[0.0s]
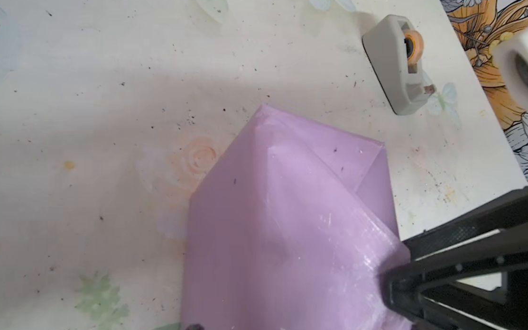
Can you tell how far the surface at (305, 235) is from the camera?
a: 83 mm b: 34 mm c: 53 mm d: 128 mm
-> d
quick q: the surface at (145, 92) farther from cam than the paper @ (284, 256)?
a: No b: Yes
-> b
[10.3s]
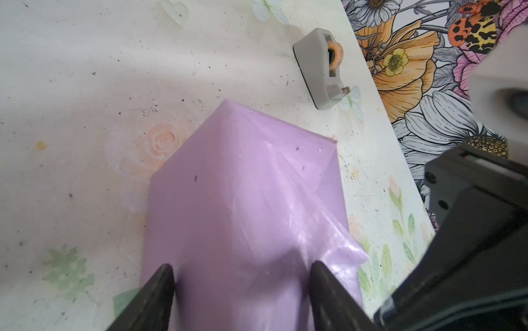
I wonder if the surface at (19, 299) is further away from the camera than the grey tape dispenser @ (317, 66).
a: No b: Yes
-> a
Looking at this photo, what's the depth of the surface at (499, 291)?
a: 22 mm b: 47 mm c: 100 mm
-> c
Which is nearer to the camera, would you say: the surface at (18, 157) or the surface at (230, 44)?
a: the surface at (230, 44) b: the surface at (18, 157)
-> b
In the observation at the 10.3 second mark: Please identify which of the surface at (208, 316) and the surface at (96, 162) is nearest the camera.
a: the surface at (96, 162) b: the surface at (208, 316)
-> b
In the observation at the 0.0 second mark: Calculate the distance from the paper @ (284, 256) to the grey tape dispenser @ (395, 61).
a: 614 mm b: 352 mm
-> b
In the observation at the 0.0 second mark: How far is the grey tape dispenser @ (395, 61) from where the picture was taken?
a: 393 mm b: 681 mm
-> a
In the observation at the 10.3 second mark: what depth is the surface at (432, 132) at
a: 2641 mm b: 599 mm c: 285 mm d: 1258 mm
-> b
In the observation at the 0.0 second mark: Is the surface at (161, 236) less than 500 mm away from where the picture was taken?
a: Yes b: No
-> a
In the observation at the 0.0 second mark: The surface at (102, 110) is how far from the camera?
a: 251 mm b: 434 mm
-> a
